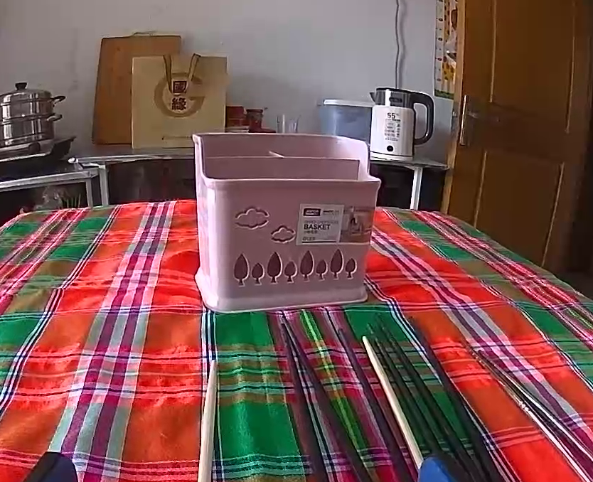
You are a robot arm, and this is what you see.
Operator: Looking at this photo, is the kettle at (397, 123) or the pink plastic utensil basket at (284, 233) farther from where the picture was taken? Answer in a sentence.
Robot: The kettle sits farther back.
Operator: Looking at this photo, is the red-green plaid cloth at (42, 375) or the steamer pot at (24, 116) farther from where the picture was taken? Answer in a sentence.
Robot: The steamer pot sits farther back.
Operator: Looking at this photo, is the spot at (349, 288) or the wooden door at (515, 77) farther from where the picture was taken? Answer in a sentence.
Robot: The wooden door at (515, 77) sits farther back.
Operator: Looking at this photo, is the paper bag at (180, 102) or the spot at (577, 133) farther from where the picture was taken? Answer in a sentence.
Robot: The spot at (577, 133) sits farther back.
